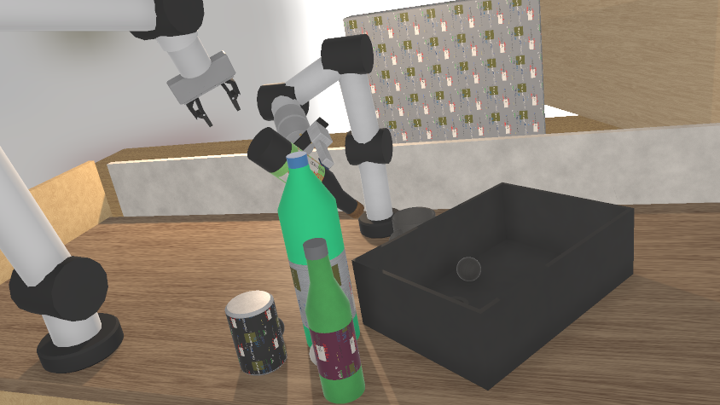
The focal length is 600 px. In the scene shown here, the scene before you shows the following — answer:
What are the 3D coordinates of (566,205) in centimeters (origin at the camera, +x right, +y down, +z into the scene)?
(36.1, 0.5, 104.9)

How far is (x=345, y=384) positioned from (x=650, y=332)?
44.1 cm

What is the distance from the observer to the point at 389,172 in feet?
4.83

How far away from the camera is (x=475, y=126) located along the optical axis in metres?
2.85

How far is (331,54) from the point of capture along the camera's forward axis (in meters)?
1.13

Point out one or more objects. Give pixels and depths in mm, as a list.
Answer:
- bottle (275, 161): 918 mm
- ball (468, 269): 1033 mm
- can (256, 332): 868 mm

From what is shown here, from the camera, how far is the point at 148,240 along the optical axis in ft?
4.88

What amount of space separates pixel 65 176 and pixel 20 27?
0.75 m

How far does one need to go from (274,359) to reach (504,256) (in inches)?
18.92

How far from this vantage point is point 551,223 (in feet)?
3.57

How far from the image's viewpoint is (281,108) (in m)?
1.13

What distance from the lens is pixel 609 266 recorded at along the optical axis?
94.3 centimetres

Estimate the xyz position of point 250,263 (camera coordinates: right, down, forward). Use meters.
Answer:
(-0.235, 0.132, 1.271)

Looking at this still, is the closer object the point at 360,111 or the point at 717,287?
the point at 717,287

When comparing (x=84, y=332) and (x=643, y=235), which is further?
(x=643, y=235)

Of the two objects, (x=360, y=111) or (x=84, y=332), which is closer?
(x=84, y=332)

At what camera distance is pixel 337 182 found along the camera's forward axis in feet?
3.29

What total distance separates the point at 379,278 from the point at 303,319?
0.14 m
